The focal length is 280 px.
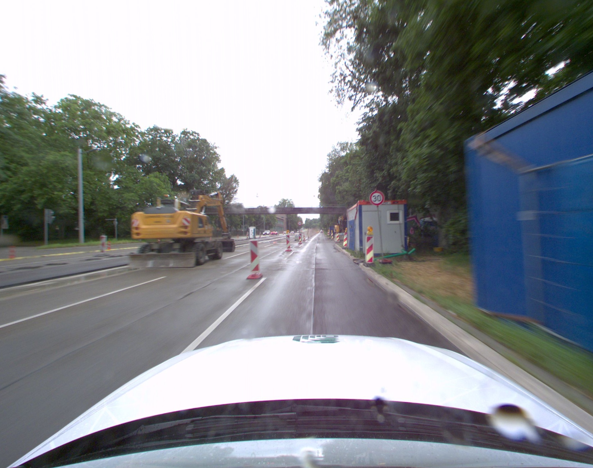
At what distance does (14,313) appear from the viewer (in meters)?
5.67

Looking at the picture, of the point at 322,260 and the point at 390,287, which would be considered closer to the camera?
the point at 390,287

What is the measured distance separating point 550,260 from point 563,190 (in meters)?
0.77

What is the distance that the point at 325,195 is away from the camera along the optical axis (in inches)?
2559

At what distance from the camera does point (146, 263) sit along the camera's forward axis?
40.2 feet

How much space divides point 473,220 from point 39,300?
9048mm

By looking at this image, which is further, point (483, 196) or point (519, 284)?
point (483, 196)

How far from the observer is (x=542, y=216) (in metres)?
3.00

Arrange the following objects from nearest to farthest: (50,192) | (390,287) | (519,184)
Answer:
(519,184) → (390,287) → (50,192)

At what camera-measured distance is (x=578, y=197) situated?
98.7 inches

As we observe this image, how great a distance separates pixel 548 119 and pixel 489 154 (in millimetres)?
961

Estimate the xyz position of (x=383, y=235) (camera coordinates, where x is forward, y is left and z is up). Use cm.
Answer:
(1409, -453, -7)

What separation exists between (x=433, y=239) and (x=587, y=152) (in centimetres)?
1481

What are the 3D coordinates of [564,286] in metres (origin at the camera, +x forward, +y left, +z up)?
(2.69, -2.73, -0.53)

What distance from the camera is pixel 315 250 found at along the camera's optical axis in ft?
69.4

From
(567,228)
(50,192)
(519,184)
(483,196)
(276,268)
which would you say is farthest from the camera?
(50,192)

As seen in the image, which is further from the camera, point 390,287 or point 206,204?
point 206,204

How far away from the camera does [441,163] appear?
7.44 meters

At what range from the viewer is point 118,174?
155 ft

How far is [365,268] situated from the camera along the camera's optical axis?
10302mm

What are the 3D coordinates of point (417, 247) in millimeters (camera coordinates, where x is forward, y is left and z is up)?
(16390, -7298, -806)

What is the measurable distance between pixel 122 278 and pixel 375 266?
870cm

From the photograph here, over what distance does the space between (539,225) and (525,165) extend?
0.73 meters
